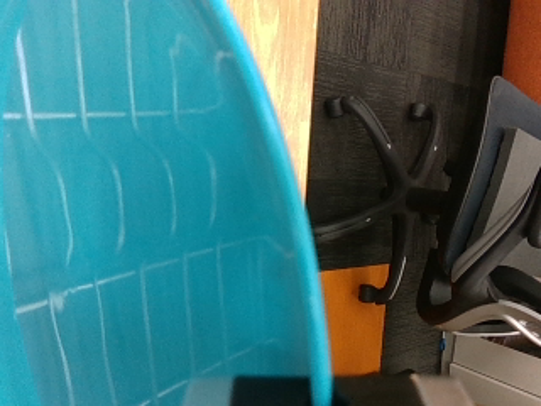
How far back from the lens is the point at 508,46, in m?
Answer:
Roughly 1.58 m.
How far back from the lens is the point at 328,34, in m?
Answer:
Roughly 1.35 m.
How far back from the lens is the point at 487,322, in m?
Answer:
Roughly 1.19 m.
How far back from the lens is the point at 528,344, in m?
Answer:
Roughly 1.66 m.
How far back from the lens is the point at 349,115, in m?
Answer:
Roughly 1.43 m.
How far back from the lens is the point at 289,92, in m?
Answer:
Roughly 0.39 m.
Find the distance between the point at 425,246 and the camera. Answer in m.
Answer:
Roughly 1.72 m.
